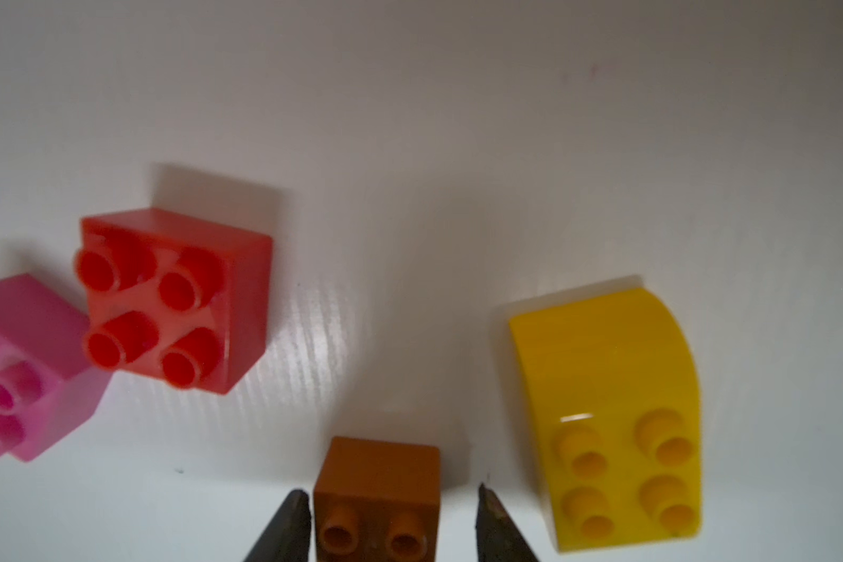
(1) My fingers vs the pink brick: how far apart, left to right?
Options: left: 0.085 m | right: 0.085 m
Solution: left: 0.085 m
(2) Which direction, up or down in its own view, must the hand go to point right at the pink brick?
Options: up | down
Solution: up
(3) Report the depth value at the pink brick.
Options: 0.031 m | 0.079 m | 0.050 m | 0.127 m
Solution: 0.079 m
